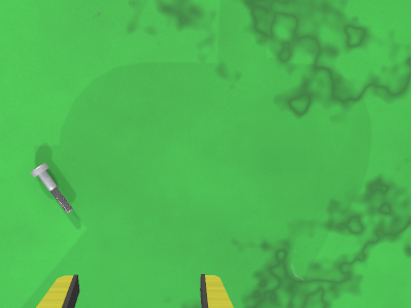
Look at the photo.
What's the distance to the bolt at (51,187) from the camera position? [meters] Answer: 0.174 meters
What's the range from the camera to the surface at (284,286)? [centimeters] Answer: 20.3 centimeters
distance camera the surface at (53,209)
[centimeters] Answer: 18.1 centimeters
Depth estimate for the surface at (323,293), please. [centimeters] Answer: 20.6 centimeters
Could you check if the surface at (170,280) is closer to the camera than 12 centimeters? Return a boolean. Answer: false
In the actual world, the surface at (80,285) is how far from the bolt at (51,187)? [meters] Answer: 0.053 meters
